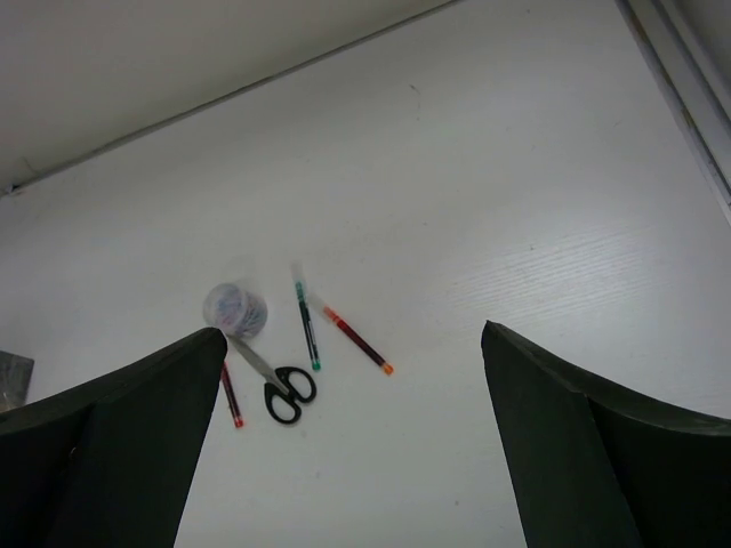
<question>How far does the arm still need to advance before the fingertips are even with the scissors located at (x=278, y=387) (centimetres)?</question>
<answer>about 15.8 cm</answer>
<question>What is the forward (approach-axis) distance from the jaw tips to the red pen located at (x=240, y=419) (centimetres)?</question>
<answer>about 13.3 cm</answer>
